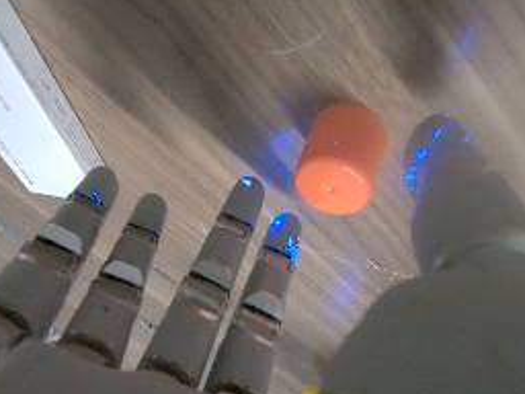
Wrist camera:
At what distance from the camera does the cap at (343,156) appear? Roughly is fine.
14 cm
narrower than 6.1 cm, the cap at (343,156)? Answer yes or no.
yes
